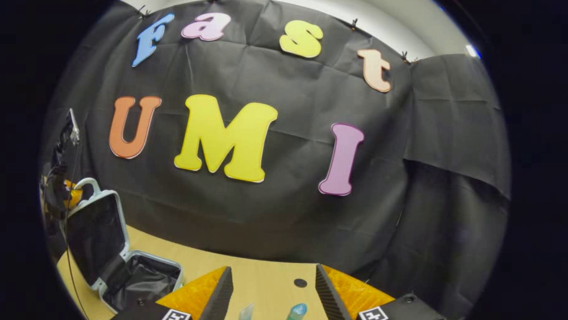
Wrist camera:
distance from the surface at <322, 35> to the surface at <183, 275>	1281 mm.
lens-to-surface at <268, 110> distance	732 mm.
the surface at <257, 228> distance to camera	730 mm.
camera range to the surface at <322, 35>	790 mm.
